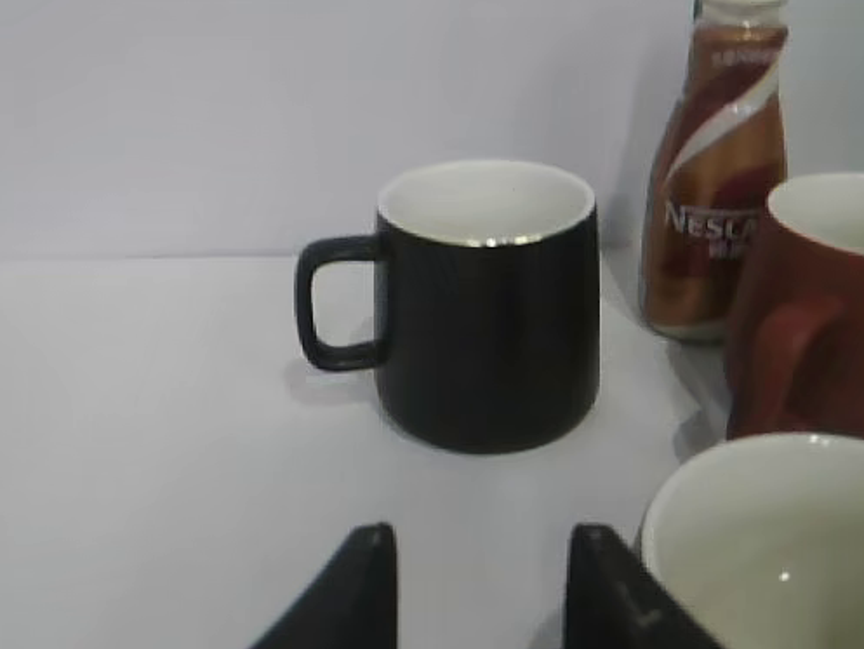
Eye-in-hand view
Prompt: With x growing to the right, is centre_x minus the white cup's x less than zero?
Response: yes

Prompt: From the camera's perspective, is 'to the left of the handle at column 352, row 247' a wrong description of where the white cup is?
Response: yes

